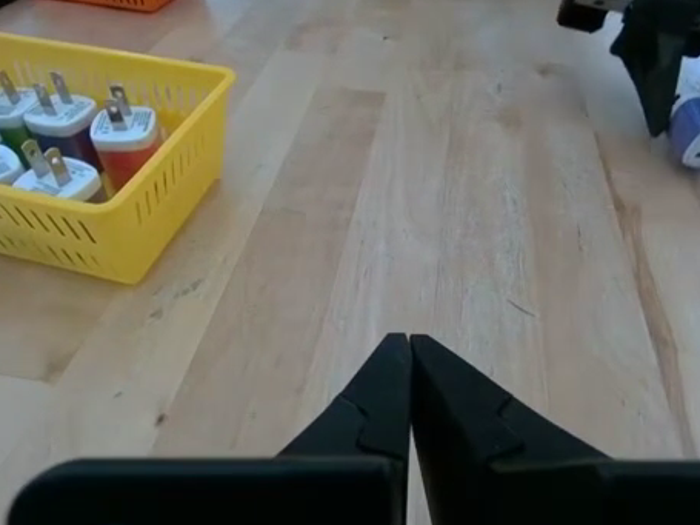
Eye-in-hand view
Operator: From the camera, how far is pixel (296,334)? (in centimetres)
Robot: 20.8 centimetres
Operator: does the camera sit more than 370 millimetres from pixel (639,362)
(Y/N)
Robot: N
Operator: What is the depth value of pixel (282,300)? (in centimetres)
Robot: 22.0 centimetres
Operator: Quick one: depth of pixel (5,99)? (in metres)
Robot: 0.259 metres
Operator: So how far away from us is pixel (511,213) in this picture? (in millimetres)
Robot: 264 millimetres
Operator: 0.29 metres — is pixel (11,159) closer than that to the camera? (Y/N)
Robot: Y
